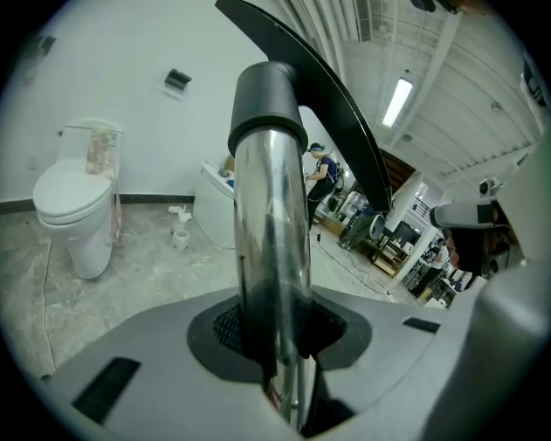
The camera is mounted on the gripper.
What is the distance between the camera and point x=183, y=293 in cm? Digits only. 54.8
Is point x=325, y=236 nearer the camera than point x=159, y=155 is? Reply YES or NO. NO
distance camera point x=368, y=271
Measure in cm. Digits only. 207.2
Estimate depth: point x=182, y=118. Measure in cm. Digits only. 76.2
